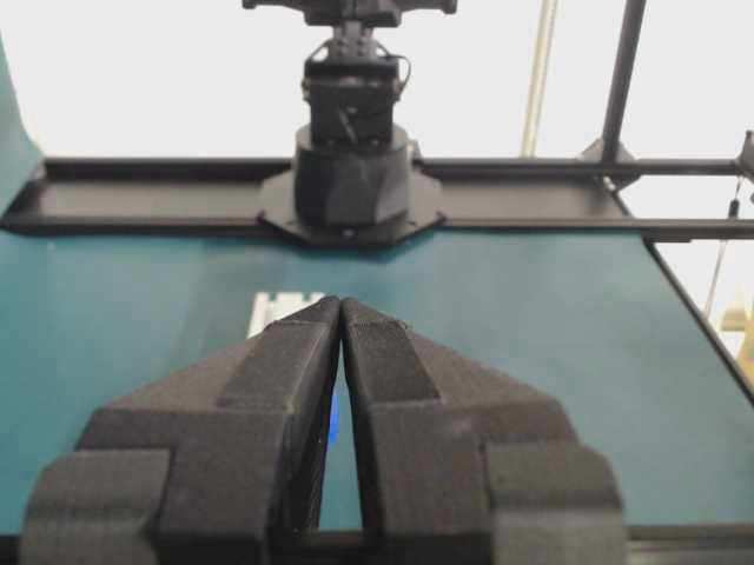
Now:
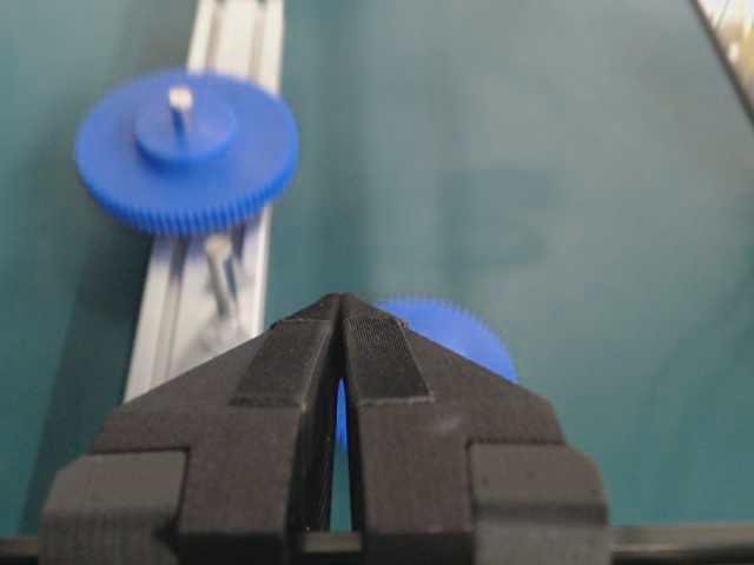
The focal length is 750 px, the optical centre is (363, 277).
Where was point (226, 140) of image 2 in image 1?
hidden
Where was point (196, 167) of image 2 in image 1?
hidden
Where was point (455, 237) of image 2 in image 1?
hidden
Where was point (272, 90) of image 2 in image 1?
hidden
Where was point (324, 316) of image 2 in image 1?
on the gripper
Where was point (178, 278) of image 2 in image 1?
hidden
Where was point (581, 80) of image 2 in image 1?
[581, 360]
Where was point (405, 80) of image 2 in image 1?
hidden
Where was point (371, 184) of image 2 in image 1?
hidden
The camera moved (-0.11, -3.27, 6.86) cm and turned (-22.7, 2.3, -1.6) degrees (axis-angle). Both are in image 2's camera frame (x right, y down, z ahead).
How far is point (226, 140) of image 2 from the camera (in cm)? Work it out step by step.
Match in image 1: hidden, so can't triangulate
Depth: about 42.4 cm
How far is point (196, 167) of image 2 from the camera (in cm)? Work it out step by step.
Match in image 1: hidden, so can't triangulate
Depth: about 42.1 cm
